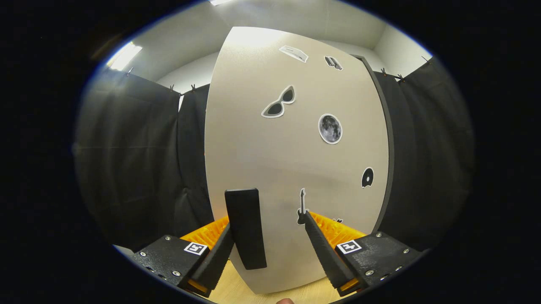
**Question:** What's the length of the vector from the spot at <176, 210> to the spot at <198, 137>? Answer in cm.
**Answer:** 63.0 cm

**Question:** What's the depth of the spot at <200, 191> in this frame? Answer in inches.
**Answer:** 32.5 in

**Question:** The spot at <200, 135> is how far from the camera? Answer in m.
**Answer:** 0.835 m

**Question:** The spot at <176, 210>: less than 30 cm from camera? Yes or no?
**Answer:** no

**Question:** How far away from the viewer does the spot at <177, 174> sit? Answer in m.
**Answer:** 0.813 m

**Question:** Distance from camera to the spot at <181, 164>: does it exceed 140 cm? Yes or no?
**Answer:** no

